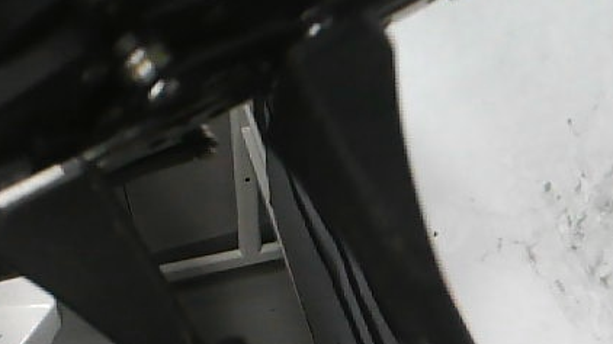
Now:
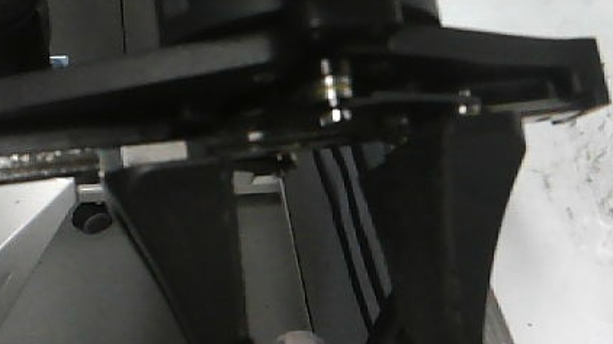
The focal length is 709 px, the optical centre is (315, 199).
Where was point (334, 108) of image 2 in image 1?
moved
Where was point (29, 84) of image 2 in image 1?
moved
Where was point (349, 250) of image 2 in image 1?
[356, 323]
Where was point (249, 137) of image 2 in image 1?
moved
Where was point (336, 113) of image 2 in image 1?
moved
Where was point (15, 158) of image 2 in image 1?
moved
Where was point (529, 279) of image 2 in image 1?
out of view
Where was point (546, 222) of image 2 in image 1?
[537, 298]
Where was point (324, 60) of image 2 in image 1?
moved
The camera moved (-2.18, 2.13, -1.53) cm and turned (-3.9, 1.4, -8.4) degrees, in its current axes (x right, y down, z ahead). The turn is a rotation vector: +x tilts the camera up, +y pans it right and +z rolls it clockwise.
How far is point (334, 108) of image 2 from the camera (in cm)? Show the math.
In image 1: it moved, so can't triangulate
Estimated depth ~ 14.3 cm
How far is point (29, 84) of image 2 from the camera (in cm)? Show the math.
In image 1: it moved, so can't triangulate
Estimated depth ~ 13.3 cm
